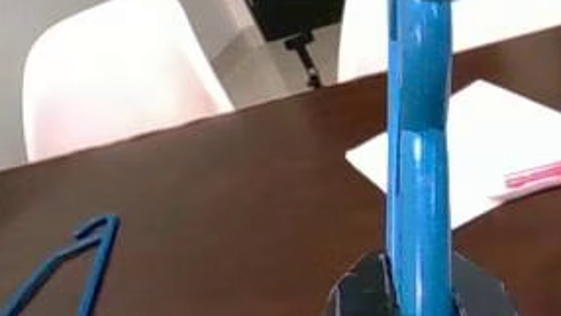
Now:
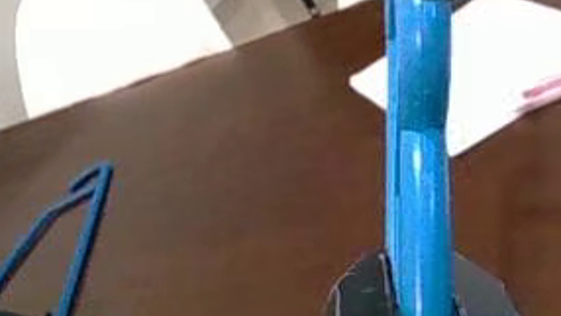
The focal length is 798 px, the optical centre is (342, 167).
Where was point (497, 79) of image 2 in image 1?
[484, 163]
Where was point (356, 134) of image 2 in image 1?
[351, 207]
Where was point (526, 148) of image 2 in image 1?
[505, 235]
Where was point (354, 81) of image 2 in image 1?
[350, 155]
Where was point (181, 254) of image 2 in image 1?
[173, 310]
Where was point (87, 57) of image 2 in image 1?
[91, 107]
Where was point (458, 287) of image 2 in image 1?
on the gripper
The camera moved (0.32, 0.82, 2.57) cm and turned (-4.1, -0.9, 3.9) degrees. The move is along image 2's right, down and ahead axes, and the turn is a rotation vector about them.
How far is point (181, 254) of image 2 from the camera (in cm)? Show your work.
Same point in image 1: (173, 310)
Lens distortion: small
Corrected for the turn = (173, 310) rotated by (4.1, 0.9, -3.9) degrees = (196, 262)
Parallax in x = 196 - 181 = 15 px
Pixels from centre = 196 - 342 = -146 px
Depth = (focal length * move right - pixels from centre * move ahead) / parallax = (798 * 0.32 - (-146) * 2.57) / 15 = (255.36 - (-375.22)) / 15 = 630.58 / 15 = 42.0 cm
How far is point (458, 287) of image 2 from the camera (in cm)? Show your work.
Same point in image 1: it moves with the camera, so can't triangulate
Estimated depth: about 9.1 cm
